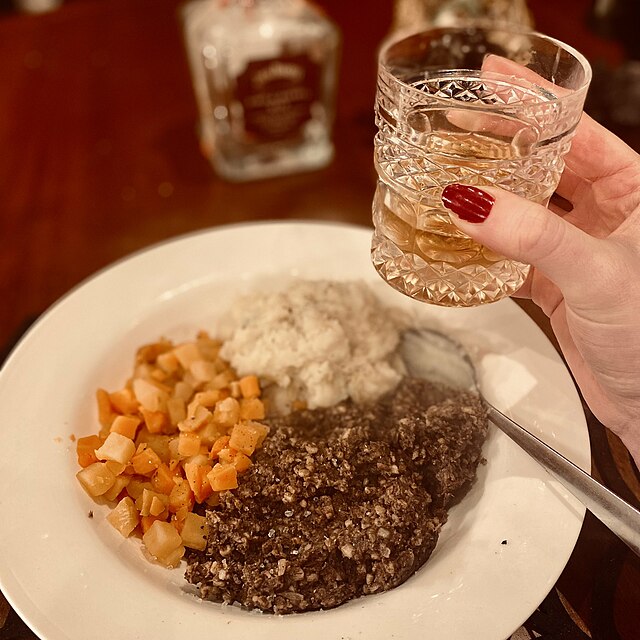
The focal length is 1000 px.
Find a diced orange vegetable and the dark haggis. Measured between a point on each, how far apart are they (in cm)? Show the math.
Diced orange vegetable: pixel (172, 442), depth ≈ 42.9 cm
Dark haggis: pixel (342, 502), depth ≈ 39.6 cm
Offset across the image ≈ 7.5 cm
Depth offset = 42.9 − 39.6 = 3.3 cm
Straight-line distance = √(offset across the image² + depth offset²) = √(7.5² + 3.3²) = 8.2 cm
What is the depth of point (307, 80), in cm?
58.0
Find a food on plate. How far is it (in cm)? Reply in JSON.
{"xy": [284, 452], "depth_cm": 41.1}
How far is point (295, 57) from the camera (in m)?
0.564
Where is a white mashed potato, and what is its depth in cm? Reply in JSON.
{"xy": [317, 342], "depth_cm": 45.5}
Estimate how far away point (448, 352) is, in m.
0.460
